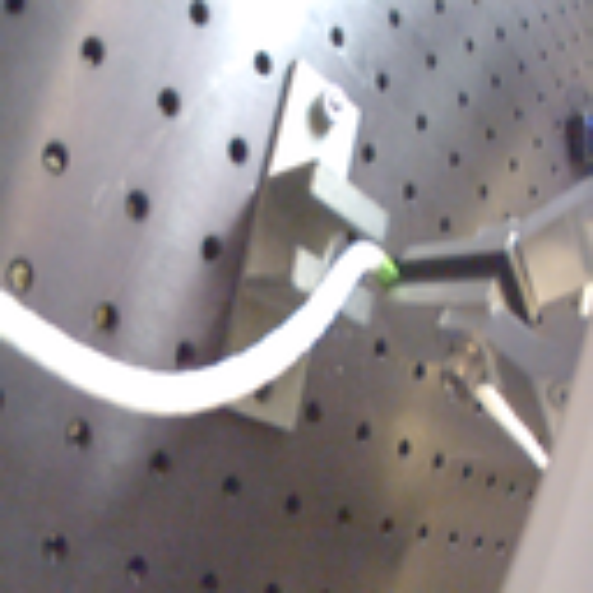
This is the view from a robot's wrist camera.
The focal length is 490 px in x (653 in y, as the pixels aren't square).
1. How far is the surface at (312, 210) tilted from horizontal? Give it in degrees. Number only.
84
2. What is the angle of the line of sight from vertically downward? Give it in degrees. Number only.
36
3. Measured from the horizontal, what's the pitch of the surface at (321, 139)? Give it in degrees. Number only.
1
